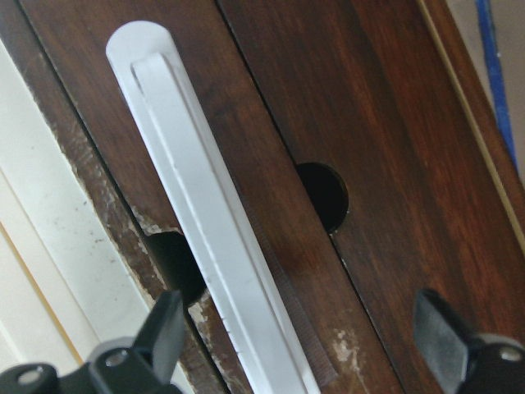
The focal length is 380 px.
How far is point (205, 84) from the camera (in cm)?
18.0
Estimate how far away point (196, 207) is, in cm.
15.4
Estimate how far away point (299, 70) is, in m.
0.188
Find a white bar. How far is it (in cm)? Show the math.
Pixel: (141, 51)
Edges: (181, 225), (239, 201)
Size in the image = √((239 − 181)² + (225 − 201)²) = 63 px
Real size ≈ 2.8 cm
Depth = focal length × real size / size in the image = 380 × 2.8 / 63 = 16.9 cm
